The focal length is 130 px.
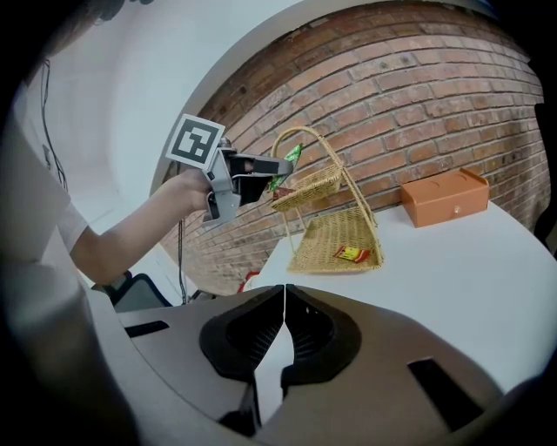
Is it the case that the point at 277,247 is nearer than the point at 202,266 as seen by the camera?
Yes

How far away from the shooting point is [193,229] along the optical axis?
0.94 metres

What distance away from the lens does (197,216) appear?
0.83m

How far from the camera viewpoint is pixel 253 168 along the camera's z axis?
0.613 ft

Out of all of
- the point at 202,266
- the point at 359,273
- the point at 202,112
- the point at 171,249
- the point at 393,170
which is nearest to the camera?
the point at 359,273

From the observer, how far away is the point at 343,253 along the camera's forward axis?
31.1 centimetres

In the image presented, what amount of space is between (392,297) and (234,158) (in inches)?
13.96

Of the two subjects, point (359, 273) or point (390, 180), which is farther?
point (390, 180)

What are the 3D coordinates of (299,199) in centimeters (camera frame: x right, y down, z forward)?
(2.9, -4.3, 24.5)

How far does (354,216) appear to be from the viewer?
1.348 feet

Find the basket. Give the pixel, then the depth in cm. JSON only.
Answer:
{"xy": [334, 237], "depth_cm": 40.0}

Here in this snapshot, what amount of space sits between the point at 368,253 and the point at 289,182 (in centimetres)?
36.1

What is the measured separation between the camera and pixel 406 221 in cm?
30.3

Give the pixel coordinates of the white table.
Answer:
[452, 269]

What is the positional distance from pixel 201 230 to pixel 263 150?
78.1 centimetres

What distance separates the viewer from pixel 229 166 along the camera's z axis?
0.17 m

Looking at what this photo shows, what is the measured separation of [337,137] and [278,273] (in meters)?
0.48

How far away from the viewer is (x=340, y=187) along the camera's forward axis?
0.43 metres

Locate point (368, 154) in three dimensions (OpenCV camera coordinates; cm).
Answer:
(26.4, -21.1, 34.6)
